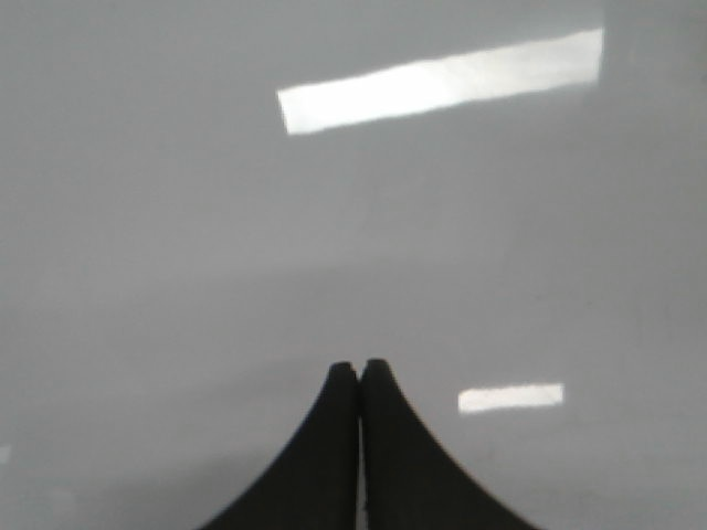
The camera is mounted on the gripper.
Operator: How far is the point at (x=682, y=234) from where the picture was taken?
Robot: 18.1 centimeters
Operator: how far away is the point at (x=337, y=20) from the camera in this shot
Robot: 20.6 centimeters
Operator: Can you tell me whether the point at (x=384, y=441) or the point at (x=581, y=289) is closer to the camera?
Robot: The point at (x=384, y=441)
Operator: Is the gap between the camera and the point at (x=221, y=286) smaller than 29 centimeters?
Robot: Yes
